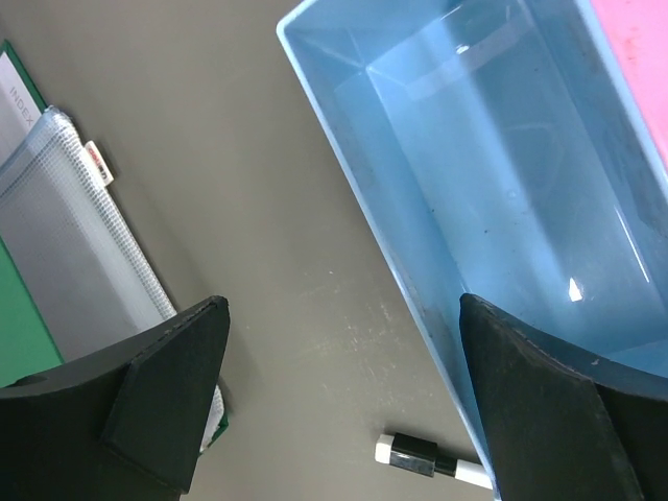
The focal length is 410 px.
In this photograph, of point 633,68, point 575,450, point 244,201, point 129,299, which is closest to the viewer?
point 575,450

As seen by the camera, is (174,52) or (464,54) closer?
(464,54)

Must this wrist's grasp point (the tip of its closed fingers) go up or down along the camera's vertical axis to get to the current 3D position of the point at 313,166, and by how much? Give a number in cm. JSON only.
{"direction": "up", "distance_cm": 6.2}

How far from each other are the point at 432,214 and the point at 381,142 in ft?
0.138

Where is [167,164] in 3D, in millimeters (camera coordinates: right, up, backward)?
(-100, 51, -237)

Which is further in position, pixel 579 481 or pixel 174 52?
pixel 174 52

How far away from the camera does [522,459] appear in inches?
3.72

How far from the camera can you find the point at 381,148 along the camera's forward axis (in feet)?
0.550

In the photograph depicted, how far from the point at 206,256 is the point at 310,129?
0.098 meters

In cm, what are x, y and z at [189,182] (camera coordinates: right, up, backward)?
(-8.6, 4.0, -23.4)

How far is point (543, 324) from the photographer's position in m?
0.181

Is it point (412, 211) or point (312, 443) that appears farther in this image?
point (312, 443)

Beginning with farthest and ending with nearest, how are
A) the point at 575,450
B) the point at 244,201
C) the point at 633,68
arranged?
1. the point at 244,201
2. the point at 633,68
3. the point at 575,450

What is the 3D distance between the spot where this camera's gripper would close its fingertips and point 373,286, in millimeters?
60

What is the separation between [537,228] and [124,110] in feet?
0.768

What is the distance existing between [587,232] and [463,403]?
94mm

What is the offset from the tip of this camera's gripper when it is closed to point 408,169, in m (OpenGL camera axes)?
(0.030, 0.056, -0.035)

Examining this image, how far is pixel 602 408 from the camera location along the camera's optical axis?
0.064m

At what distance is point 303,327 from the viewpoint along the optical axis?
0.226m

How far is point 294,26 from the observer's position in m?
0.129

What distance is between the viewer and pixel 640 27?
0.145 metres

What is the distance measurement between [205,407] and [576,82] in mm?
177

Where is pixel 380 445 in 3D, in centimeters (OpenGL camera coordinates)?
(2.2, -10.2, -21.4)

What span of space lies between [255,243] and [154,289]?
0.256 feet

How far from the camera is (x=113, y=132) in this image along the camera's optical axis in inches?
9.69

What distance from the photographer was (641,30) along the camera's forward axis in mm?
146

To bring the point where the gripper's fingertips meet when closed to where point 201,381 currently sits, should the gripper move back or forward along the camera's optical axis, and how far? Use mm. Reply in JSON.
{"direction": "back", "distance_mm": 26}
